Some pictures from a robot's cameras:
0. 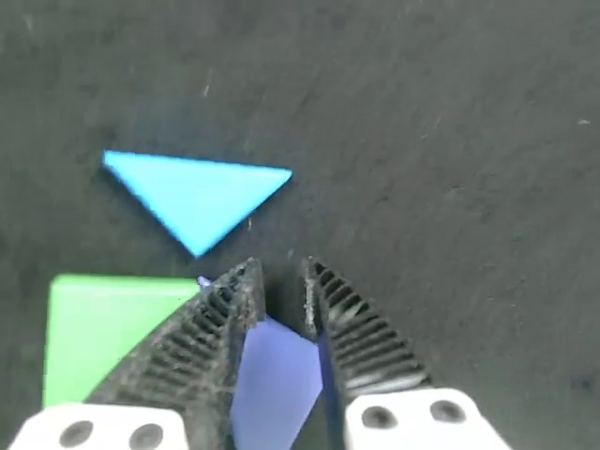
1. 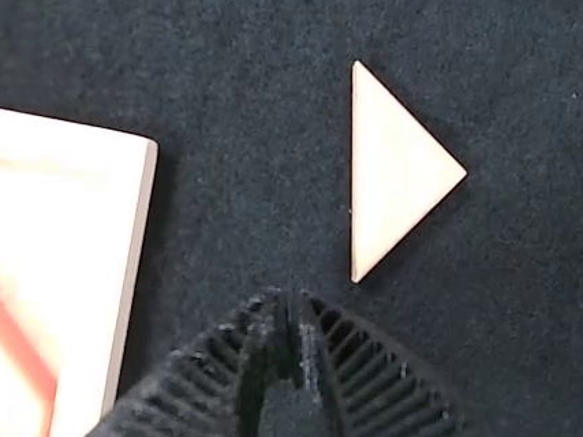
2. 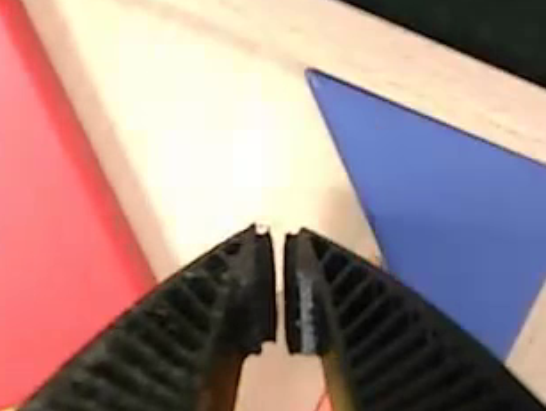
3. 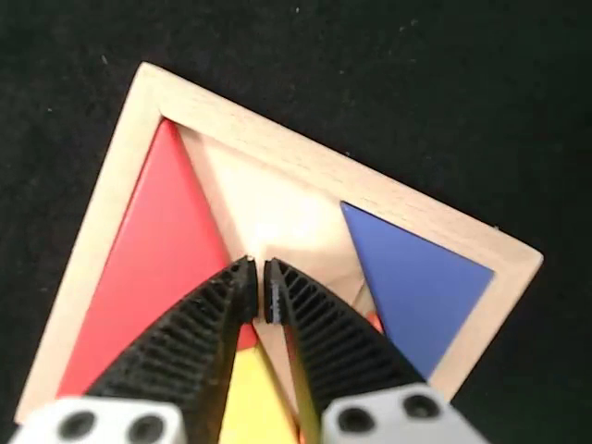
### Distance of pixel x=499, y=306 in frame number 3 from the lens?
Roughly 5.0 inches from the viewpoint.

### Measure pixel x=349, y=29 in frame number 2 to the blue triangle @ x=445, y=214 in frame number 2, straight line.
Approximately 1.4 inches.

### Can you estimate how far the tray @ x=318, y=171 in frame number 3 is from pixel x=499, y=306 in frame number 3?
Around 2.7 inches.

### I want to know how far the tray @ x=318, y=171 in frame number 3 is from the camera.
It's roughly 4.7 inches from the lens.

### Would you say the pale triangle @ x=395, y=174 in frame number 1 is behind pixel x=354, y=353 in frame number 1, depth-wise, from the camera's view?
Yes.

